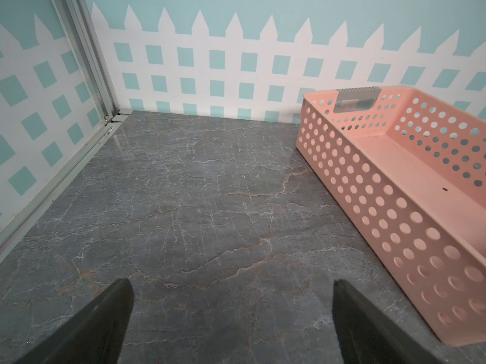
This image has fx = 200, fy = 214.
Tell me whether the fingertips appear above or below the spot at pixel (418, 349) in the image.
above
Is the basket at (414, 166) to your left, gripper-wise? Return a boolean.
false
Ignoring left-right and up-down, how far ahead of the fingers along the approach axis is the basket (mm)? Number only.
231
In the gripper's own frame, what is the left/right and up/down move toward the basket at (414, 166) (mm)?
right by 296, down by 44
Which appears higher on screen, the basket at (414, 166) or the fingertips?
the basket at (414, 166)
